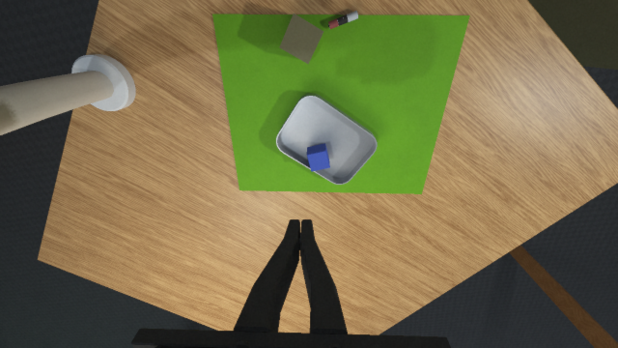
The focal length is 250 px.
Query: the tray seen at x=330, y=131 less than 48 centimetres from the end effector fingertips
Answer yes or no.
Result: Yes
Query: Must the jaws be moved left so they line up with the cube seen at x=318, y=157? Answer yes or no.
Result: No
Query: Give the two-axis move, ignoring depth, that centers the gripper on the battery. A rough figure will do.
Result: Right 5 centimetres; up 13 centimetres
Query: Which horizontal and vertical shift centers the end effector on the surface at x=240, y=11? A rough figure will do.
Result: Left 11 centimetres; up 14 centimetres
Query: Say how far the tool tip is from the cube seen at x=301, y=39. A rough figure will do.
Result: 29 centimetres
Query: Sideways adjustment for the surface at x=287, y=142? A rough figure will do.
Result: Left 5 centimetres
